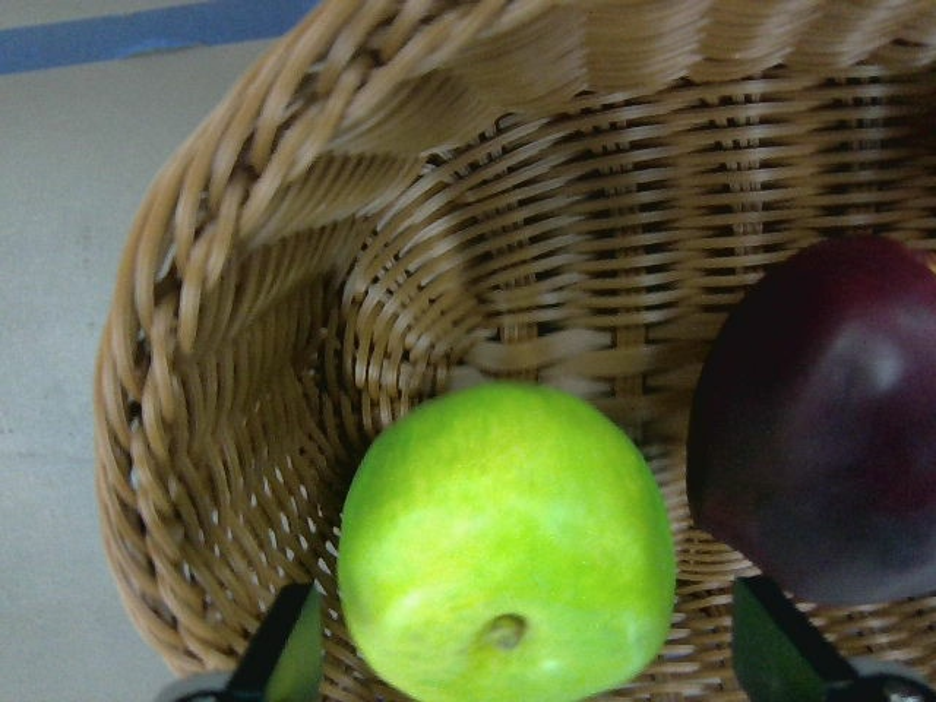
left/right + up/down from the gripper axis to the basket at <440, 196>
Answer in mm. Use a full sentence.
The sideways and vertical offset from the gripper's axis to the basket at <440, 196> is 20mm left and 96mm up.
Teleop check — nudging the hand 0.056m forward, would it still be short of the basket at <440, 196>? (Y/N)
N.
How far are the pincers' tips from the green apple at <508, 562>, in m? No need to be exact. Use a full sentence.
The gap between the jaw tips and the green apple at <508, 562> is about 0.02m.
